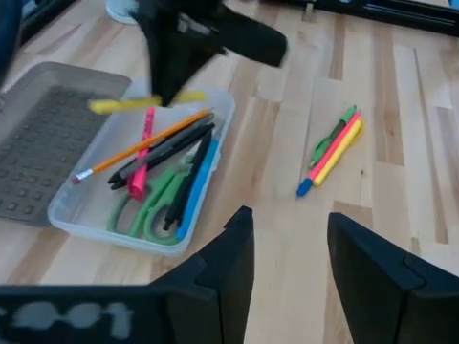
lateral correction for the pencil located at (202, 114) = Left
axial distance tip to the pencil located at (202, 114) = 11.8 inches
